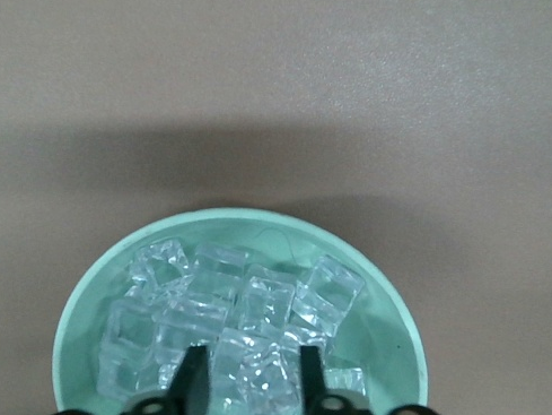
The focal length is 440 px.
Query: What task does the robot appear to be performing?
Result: Picking up clear cubes
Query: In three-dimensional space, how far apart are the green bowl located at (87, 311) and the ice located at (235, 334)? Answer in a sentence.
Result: The straight-line distance between the green bowl located at (87, 311) and the ice located at (235, 334) is 5.8 cm.
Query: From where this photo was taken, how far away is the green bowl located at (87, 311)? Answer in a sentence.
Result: The depth of the green bowl located at (87, 311) is 16.1 cm.
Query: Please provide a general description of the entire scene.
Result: A pale green round container holding a number of transparent, ice-like cubes rests on a plain brownish-grey surface. Two dark gripper fingers extend into view from the bottom edge, over the container. The remainder of the surface is empty apart from soft shadows.
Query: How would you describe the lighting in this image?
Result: The lighting is somewhat dim, with soft shadows and a faint sheen on the surface.
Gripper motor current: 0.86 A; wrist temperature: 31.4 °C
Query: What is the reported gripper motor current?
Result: 0.86 A
